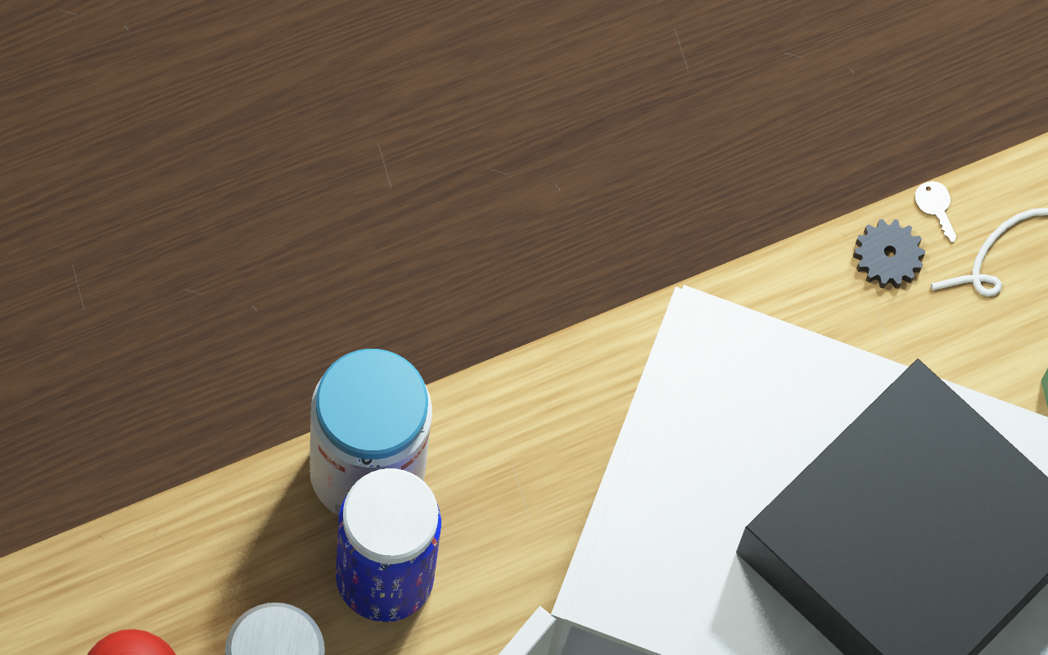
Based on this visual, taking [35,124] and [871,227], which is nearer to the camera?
[871,227]

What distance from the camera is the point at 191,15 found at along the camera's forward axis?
12.357 feet

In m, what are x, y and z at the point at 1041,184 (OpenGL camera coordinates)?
(0.382, 0.105, -2.867)

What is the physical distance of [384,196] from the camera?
3712 mm

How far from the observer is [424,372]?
3.651 metres

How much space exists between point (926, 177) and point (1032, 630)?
1.255 m

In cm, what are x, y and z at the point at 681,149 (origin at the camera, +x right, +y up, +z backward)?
(15.2, 17.2, -374.8)

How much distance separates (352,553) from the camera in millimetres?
2602

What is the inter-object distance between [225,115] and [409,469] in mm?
1132

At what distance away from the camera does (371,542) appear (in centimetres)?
258.5

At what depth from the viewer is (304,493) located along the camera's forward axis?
2749 millimetres

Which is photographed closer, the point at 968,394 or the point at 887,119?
the point at 968,394

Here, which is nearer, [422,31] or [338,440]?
[338,440]

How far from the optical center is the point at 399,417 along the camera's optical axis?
261.5 cm

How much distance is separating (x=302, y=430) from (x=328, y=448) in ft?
3.289

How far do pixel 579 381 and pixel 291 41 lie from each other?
1.055 meters

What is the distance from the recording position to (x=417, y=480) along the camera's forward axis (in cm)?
260.3
